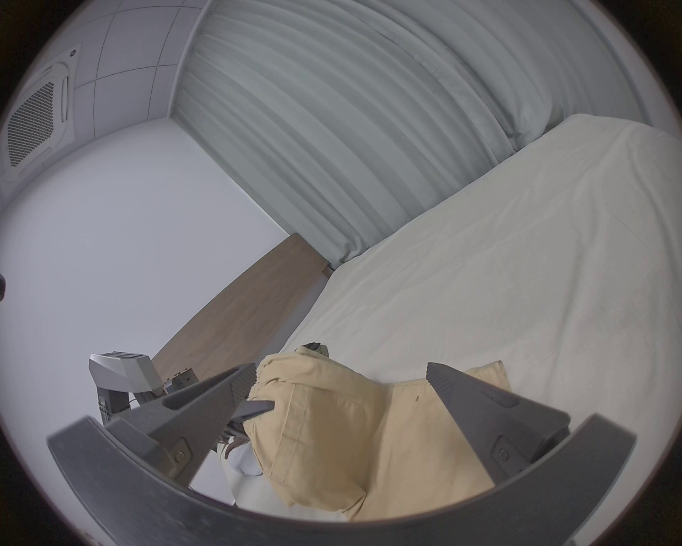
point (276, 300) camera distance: 1160 mm
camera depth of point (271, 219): 1505 mm
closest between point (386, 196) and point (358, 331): point (358, 331)
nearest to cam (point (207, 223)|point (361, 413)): point (361, 413)
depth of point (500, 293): 280 mm
